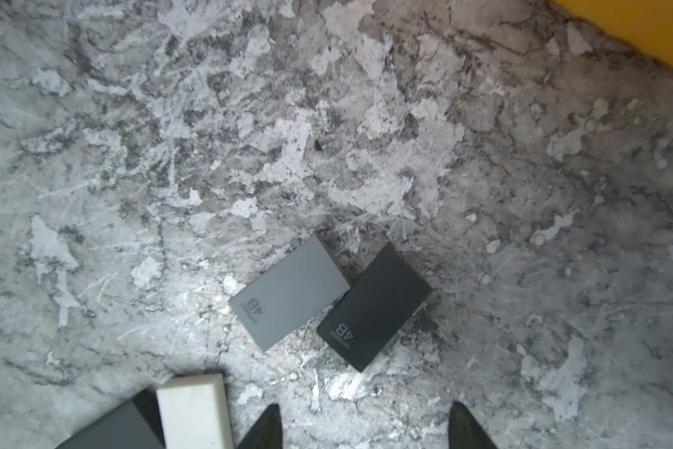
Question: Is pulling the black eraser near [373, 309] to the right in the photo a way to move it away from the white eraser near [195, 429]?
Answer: Yes.

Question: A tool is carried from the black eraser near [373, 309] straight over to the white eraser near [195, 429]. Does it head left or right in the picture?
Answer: Left.

